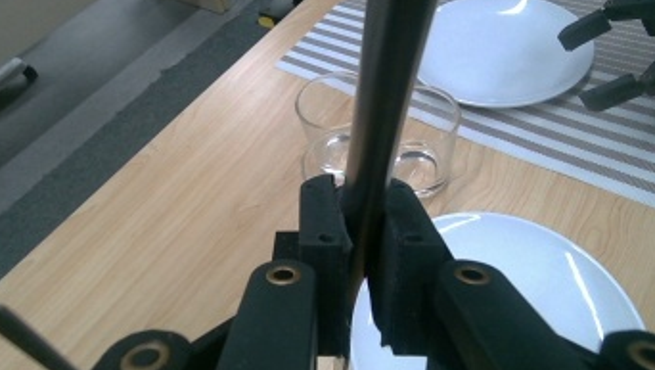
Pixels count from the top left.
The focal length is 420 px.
Relative to the camera, point (428, 133) sits at a depth of 41 centimeters.
The distance separating the knife near (391, 71) and point (121, 73) is roughly 182 centimeters.
The distance from the camera to point (552, 192) is 39 centimeters.
The camera sees the knife near (391, 71) at a depth of 7 centimeters.
